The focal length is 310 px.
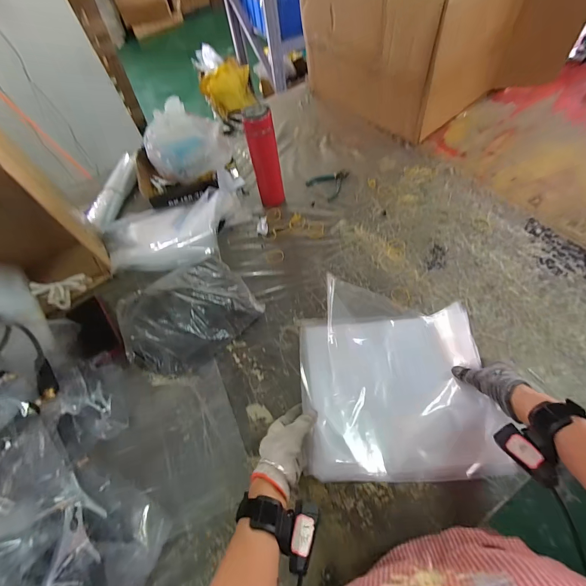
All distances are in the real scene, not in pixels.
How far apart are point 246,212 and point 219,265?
0.698ft

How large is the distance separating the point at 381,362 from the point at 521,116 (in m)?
0.934

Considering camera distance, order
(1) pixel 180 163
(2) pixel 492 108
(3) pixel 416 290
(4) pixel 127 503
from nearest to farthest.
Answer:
(4) pixel 127 503, (3) pixel 416 290, (1) pixel 180 163, (2) pixel 492 108

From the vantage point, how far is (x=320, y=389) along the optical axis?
54.9 cm

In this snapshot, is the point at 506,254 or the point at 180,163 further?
the point at 180,163

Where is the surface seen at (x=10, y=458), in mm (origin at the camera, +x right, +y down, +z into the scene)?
(-393, 229, 432)

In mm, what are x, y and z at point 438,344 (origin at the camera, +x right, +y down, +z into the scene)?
(261, 92, 559)

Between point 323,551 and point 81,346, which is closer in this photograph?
point 323,551

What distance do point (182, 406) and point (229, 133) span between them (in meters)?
0.845

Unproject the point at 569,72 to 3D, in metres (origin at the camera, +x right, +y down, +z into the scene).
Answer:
(0.895, -0.713, 1.007)

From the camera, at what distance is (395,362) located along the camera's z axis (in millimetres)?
562

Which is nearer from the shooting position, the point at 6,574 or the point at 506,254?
the point at 6,574

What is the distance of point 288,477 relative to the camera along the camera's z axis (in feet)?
1.365

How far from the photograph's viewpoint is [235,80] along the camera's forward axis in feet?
6.699

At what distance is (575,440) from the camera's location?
1.121 ft

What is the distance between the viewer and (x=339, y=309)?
0.615 metres

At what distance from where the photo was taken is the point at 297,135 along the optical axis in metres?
0.978

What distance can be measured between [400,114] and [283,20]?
1.859m

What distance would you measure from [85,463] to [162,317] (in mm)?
266

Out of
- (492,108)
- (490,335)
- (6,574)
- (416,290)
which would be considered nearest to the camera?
(6,574)

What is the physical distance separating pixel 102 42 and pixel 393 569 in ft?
9.031

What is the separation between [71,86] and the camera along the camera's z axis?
119.5 centimetres

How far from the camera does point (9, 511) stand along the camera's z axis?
15.24 inches
